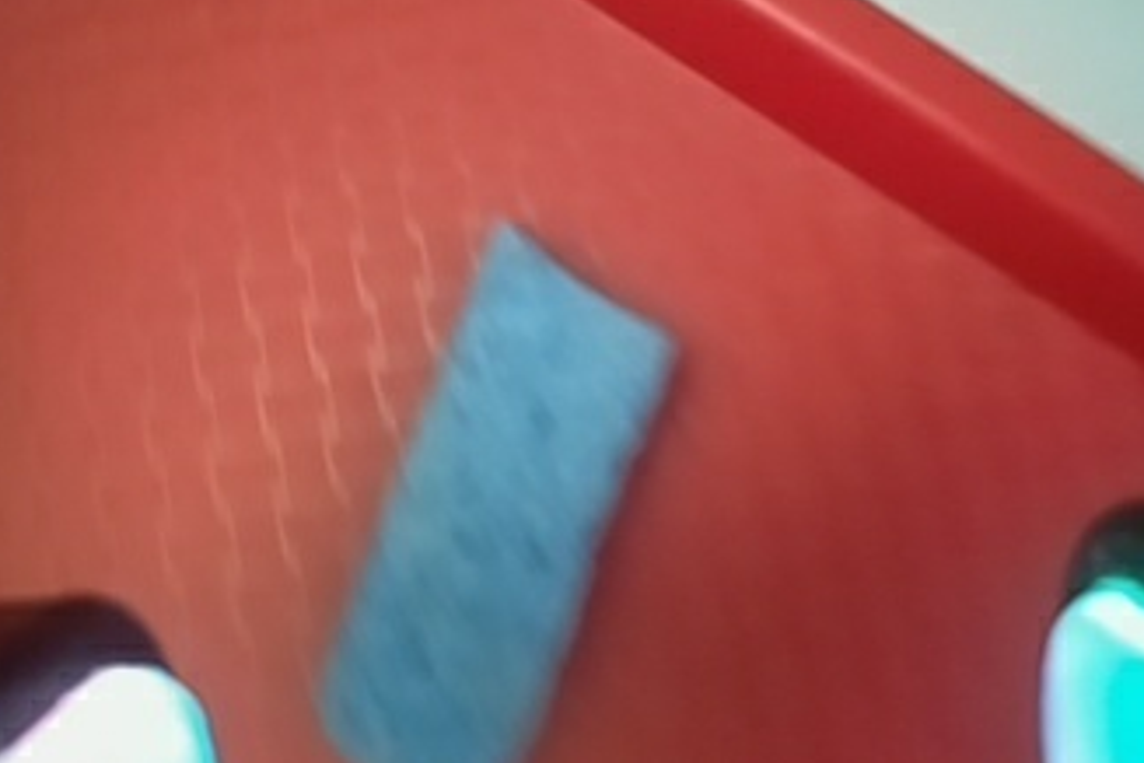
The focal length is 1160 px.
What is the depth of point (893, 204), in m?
0.167
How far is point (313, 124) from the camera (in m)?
0.168
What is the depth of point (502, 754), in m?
0.135
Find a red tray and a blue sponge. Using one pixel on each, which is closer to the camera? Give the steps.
Red tray: at (99, 8), depth ≈ 17.1 cm
Blue sponge: at (435, 691), depth ≈ 13.6 cm
Compare the depths: 13.6 < 17.1
Closer: blue sponge
